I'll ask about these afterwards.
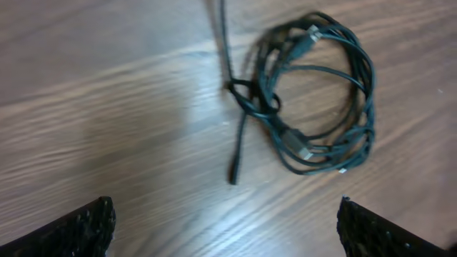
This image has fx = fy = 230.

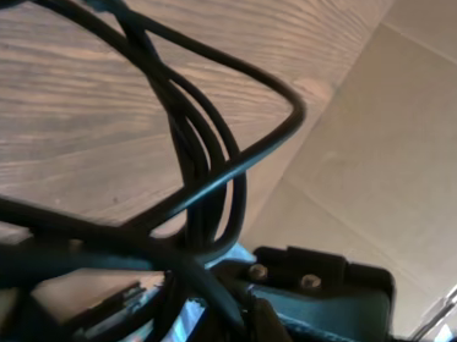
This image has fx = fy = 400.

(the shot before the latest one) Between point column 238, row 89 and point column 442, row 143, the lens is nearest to point column 238, row 89.
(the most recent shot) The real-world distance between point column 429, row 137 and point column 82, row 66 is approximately 674 mm.
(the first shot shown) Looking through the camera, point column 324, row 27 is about 239 mm away.
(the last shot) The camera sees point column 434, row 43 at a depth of 721 mm.
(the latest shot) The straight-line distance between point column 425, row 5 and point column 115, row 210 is 662 mm.
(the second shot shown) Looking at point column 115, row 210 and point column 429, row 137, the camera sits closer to point column 115, row 210.
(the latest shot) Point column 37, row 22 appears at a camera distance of 235 mm.
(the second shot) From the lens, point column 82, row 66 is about 281 mm away.
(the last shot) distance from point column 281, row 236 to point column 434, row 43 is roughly 520 mm
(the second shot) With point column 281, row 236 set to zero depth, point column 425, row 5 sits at -226 mm.
